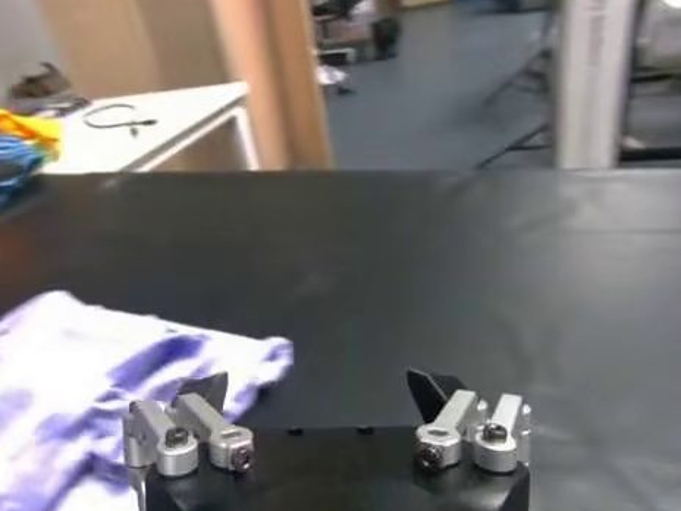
- How much further away from here is the surface at (209, 72) than the T-shirt at pixel (75, 386)?
1: 3.0 m 2: 1.7 m
- 2
- Could you tell me how far apart the T-shirt at pixel (75, 386) and the surface at (217, 81) really are?
1: 1.3 m 2: 2.0 m
- 2
- Who is nearer to the camera, the surface at (533, 153) or the surface at (477, 65)?
1: the surface at (477, 65) 2: the surface at (533, 153)
- 2
- What's the depth of the surface at (204, 107) in this frame?
1: 1.2 m 2: 1.8 m
- 1
- how far away is the surface at (126, 138) from the camera in this shot
1: 0.4 m 2: 0.3 m 3: 1.0 m 4: 0.6 m
- 3
- In this picture, how far from the camera is the surface at (217, 81)?
1: 5.4 m 2: 2.1 m 3: 1.3 m 4: 3.3 m
- 2
